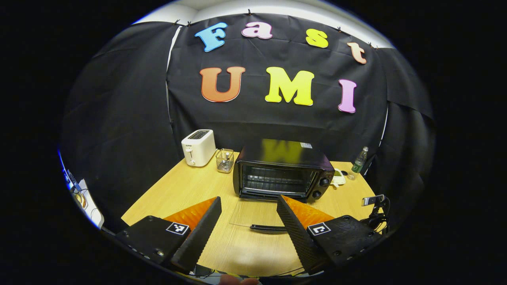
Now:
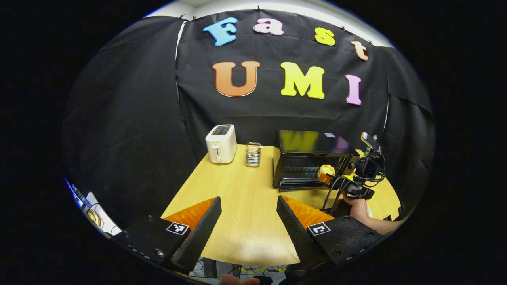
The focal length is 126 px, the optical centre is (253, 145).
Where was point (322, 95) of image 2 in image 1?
[310, 102]
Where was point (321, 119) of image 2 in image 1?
[307, 128]
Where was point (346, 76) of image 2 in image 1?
[339, 81]
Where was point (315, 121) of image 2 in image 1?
[301, 129]
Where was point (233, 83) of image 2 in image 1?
[217, 89]
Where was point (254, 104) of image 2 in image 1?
[237, 110]
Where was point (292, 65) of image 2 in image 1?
[278, 69]
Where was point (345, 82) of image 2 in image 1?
[337, 88]
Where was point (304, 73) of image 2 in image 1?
[291, 78]
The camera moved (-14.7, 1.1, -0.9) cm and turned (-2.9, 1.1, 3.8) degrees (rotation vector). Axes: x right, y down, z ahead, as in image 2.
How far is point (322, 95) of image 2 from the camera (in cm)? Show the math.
Same point in image 1: (310, 102)
Lens distortion: too large to triangulate
Depth by eye ≈ 75.1 cm
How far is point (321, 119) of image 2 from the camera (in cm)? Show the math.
Same point in image 1: (307, 128)
Lens distortion: too large to triangulate
Depth by eye ≈ 81.8 cm
